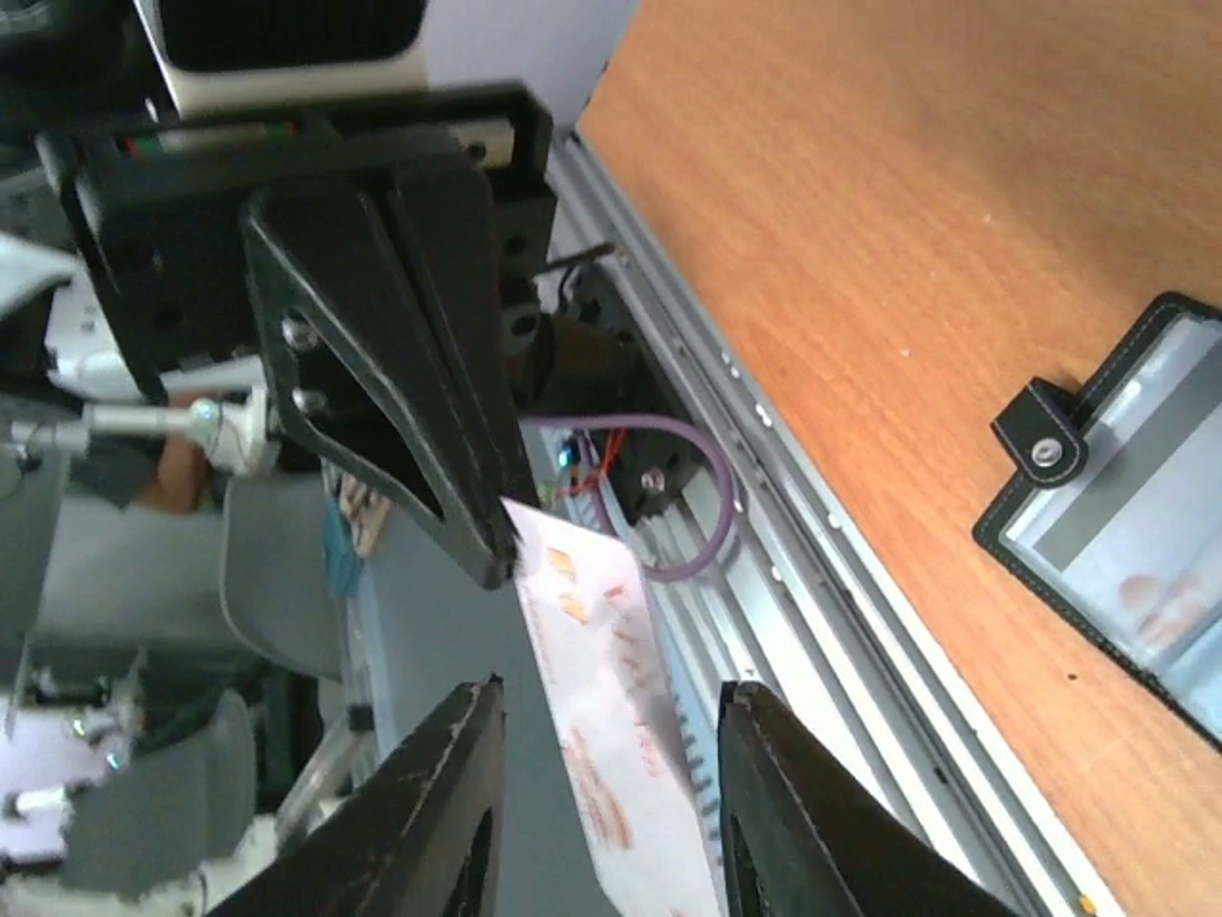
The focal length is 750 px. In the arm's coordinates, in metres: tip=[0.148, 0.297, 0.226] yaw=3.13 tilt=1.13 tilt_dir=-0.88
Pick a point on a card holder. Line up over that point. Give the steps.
Card holder: pixel (1104, 520)
Spot straight below the gripper: (684, 717)
Error right in the picture ≈ -0.016 m, ignoring height (the point only appears right of the landing spot because of the viewpoint)
Error up in the picture ≈ 0.056 m
Picture right, in the arm's axes = (cos(yaw), sin(yaw)) = (cos(3.13), sin(3.13)) = (-1.000, 0.012)
Picture up, in the arm's axes = (-sin(yaw), cos(yaw)) = (-0.012, -1.000)
Move = error right × picture right + error up × picture up = -0.016 × (-1.000, 0.012) + 0.056 × (-0.012, -1.000) = (0.015, -0.056) m
Target = tip + move = (0.148, 0.297) + (0.015, -0.056) = (0.163, 0.241) m
Length of the move = √(0.015² + (-0.056)²) = 0.058 m
Lined up already (within 0.02 m)? 0.058 ≥ 0.02, so no
